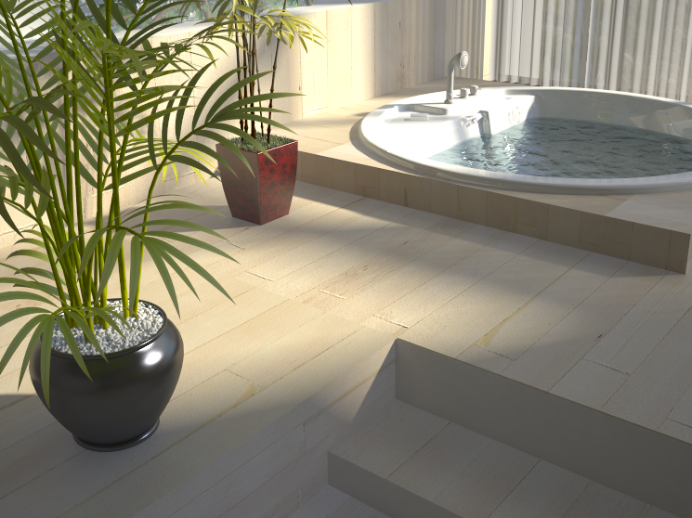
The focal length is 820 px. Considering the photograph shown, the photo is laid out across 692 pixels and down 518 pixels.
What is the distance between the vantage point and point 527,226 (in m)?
2.66

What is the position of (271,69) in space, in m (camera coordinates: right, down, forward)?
(-0.32, -0.81, 3.44)

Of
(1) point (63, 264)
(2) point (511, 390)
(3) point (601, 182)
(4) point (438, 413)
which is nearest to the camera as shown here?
(1) point (63, 264)

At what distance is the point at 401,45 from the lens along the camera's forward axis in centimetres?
415

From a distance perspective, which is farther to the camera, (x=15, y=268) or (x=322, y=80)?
(x=322, y=80)

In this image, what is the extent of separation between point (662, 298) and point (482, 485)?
801 millimetres

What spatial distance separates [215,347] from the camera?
203 centimetres

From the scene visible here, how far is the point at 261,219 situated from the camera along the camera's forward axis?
2783 mm

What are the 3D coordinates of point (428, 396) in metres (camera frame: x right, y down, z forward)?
(0.20, 0.34, 2.06)

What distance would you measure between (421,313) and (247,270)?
0.57m

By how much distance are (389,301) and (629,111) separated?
2186 mm

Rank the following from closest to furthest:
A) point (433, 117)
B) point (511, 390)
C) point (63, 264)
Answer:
point (63, 264), point (511, 390), point (433, 117)

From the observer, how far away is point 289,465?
6.01 ft

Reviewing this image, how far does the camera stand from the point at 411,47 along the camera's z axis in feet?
13.9

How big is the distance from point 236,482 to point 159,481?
181 mm

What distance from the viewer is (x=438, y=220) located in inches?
111

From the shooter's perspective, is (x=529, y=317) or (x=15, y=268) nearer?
(x=15, y=268)

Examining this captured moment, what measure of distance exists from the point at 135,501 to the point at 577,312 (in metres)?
1.22

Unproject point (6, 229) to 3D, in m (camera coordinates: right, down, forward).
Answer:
(-1.11, -0.10, 2.66)

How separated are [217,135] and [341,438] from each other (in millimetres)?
839

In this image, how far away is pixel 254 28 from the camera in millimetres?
2639

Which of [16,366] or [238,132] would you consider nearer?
[238,132]

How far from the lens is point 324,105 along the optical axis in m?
3.78
